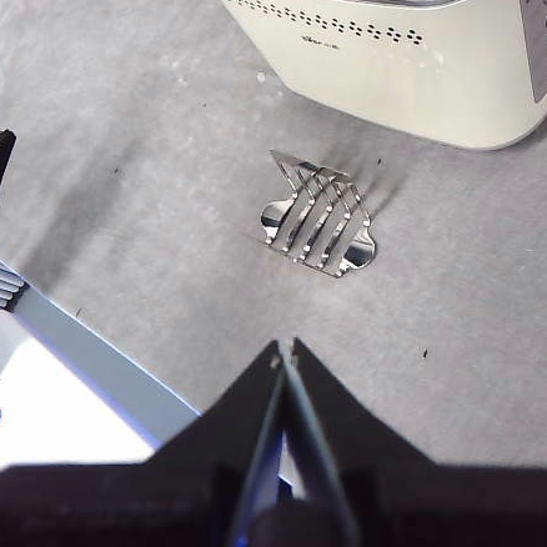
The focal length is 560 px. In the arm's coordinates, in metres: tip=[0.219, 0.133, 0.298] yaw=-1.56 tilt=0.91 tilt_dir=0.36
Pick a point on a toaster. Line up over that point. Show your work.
Toaster: pixel (413, 49)
Spot straight below the gripper: (463, 483)
Gap right in the picture: about 0.019 m, after correcting for the viewing angle (in raw pixels, the point is left of the landing spot)
Gap up in the picture: about 0.222 m
Picture right, in the arm's axes = (cos(yaw), sin(yaw)) = (cos(-1.56), sin(-1.56)) = (0.011, -1.000)
Picture up, in the arm's axes = (-sin(yaw), cos(yaw)) = (1.000, 0.011)
Move = gap right * picture right + gap up * picture up = 0.019 * (0.011, -1.000) + 0.222 * (1.000, 0.011) = (0.222, -0.017) m
Goal = tip + move = (0.219, 0.133) + (0.222, -0.017) = (0.441, 0.116) m
Length of the move = sqrt(0.222^2 + (-0.017)^2) = 0.223 m
Already lined up (within 0.02 m)? 0.223 >= 0.02, so no
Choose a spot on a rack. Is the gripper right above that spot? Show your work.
Rack: pixel (320, 212)
Spot straight below the gripper: (463, 483)
Gap right in the picture: about -0.089 m
Gap up in the picture: about 0.212 m
Picture right, in the arm's axes = (cos(yaw), sin(yaw)) = (cos(-1.56), sin(-1.56)) = (0.011, -1.000)
Picture up, in the arm's axes = (-sin(yaw), cos(yaw)) = (1.000, 0.011)
Move = gap right * picture right + gap up * picture up = -0.089 * (0.011, -1.000) + 0.212 * (1.000, 0.011) = (0.211, 0.091) m
Goal = tip + move = (0.219, 0.133) + (0.211, 0.091) = (0.430, 0.224) m
Length of the move = sqrt(0.211^2 + 0.091^2) = 0.230 m
Lined up (within 0.02 m)? 0.230 >= 0.02, so no
